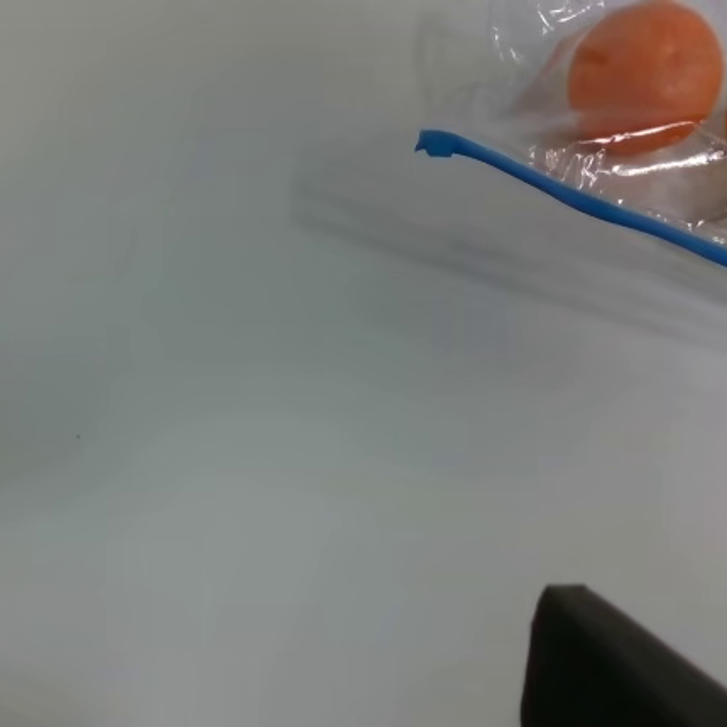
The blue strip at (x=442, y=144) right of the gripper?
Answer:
Yes.
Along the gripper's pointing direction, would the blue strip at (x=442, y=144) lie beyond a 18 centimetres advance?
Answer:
Yes.
